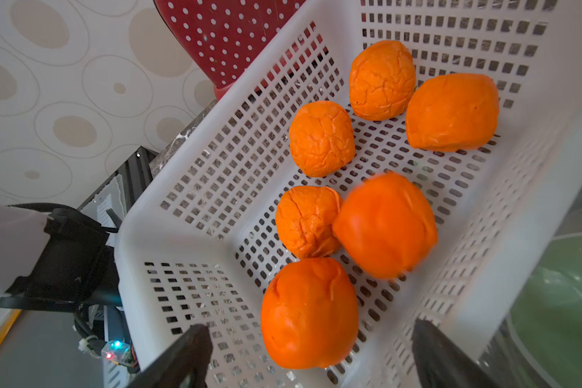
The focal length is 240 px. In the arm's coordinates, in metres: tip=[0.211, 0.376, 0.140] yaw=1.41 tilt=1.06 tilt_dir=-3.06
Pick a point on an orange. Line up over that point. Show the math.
Orange: pixel (451, 115)
Spot straight below the gripper: (371, 347)
Gap right in the image ~ 0.093 m
Gap up in the image ~ 0.149 m
Image right, in the arm's axes = (cos(yaw), sin(yaw)) = (cos(1.41), sin(1.41)) = (0.160, 0.987)
Image up, in the arm's axes = (-sin(yaw), cos(yaw)) = (-0.987, 0.160)
Move = gap right * image right + gap up * image up = 0.093 * (0.160, 0.987) + 0.149 * (-0.987, 0.160) = (-0.132, 0.116) m
Target = tip + move = (0.211, 0.376) + (-0.132, 0.116) = (0.079, 0.492) m
Length of the move = sqrt((-0.132)**2 + 0.116**2) = 0.176 m
Lined up to begin with (within 0.02 m)? 0.176 >= 0.02, so no
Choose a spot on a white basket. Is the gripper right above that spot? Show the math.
White basket: pixel (563, 50)
Spot straight below the gripper: (371, 347)
Gap right in the image ~ 0.164 m
Gap up in the image ~ 0.162 m
Image right, in the arm's axes = (cos(yaw), sin(yaw)) = (cos(1.41), sin(1.41)) = (0.160, 0.987)
Image up, in the arm's axes = (-sin(yaw), cos(yaw)) = (-0.987, 0.160)
Move = gap right * image right + gap up * image up = 0.164 * (0.160, 0.987) + 0.162 * (-0.987, 0.160) = (-0.134, 0.188) m
Target = tip + move = (0.211, 0.376) + (-0.134, 0.188) = (0.077, 0.564) m
Length of the move = sqrt((-0.134)**2 + 0.188**2) = 0.231 m
Lined up (within 0.02 m)? 0.231 >= 0.02, so no
